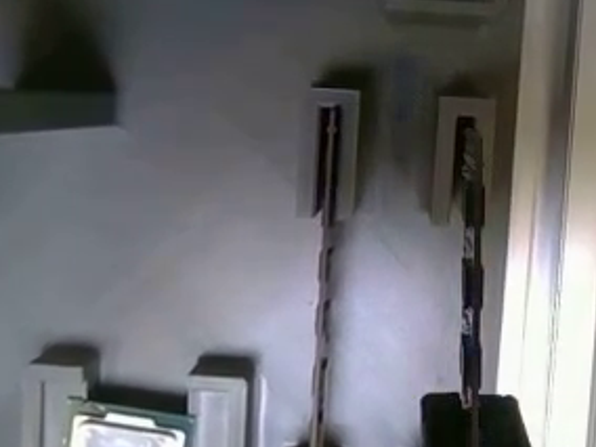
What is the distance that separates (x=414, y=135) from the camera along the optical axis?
237mm

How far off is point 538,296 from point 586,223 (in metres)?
0.03

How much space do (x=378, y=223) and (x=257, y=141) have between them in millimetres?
42

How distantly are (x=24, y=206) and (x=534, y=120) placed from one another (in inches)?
5.97

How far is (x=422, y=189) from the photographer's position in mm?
239

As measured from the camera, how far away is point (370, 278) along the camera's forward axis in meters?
0.24

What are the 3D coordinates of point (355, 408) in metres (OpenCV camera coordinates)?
(0.018, 0.055, 0.253)

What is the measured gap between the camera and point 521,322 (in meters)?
0.25

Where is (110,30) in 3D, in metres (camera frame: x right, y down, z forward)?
(-0.053, -0.056, 0.243)

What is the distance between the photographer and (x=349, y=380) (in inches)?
9.91

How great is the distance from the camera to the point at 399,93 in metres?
0.23

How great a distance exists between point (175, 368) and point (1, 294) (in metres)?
0.06

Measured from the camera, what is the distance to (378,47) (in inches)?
9.21

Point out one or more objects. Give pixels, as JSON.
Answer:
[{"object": "ram", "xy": [469, 261]}]

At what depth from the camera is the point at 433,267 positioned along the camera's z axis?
0.797ft

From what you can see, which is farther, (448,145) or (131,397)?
(131,397)

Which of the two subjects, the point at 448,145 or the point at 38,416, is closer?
the point at 448,145
